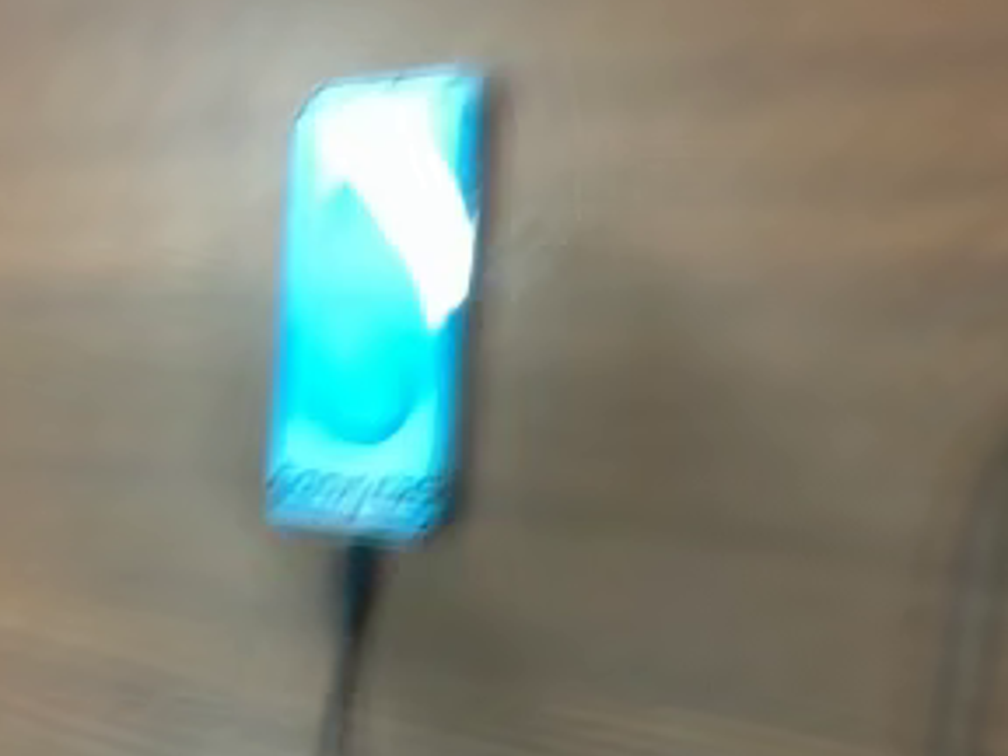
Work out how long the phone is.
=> 15.3 cm, roughly.
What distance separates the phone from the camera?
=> Depth: 37.2 cm.
